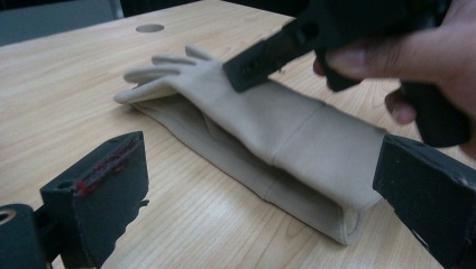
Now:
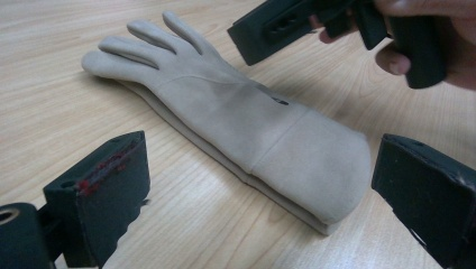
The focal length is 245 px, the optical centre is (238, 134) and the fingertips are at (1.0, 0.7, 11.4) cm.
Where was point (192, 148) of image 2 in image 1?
[212, 169]
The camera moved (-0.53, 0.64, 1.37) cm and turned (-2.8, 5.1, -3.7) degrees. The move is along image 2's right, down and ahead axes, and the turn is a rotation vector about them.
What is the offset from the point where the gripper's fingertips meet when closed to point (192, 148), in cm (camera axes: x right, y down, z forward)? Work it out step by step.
In image 1: (212, 169)
Lens distortion: small
Without the rotation = (212, 169) rotated by (2.8, -5.1, 3.7) degrees = (188, 155)
Disparity in y = 155 - 148 = 7 px, too small to triangulate
Depth ≈ 17.6 cm
Right of the camera = (x - centre x) × depth / focal length = (192 - 238) × 17.6 / 245 = -3.3 cm
Down from the camera = (y - centre y) × depth / focal length = (148 - 134) × 17.6 / 245 = 1.0 cm
From the fingertips = (right, down, depth) - fingertips = (-3.3, 1.0, 17.6) - (1.0, 0.7, 11.4) = (-4.3, 0.3, 6.2) cm
Between the fingers? no
